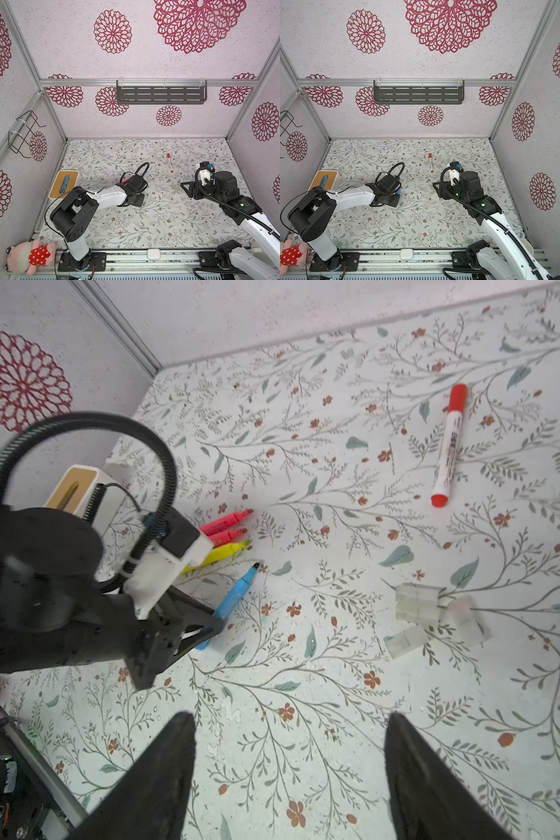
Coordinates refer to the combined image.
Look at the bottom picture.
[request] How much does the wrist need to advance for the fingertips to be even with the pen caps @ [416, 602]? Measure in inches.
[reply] 6.6 inches.
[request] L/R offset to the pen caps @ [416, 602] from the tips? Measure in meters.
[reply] Right: 0.116 meters.
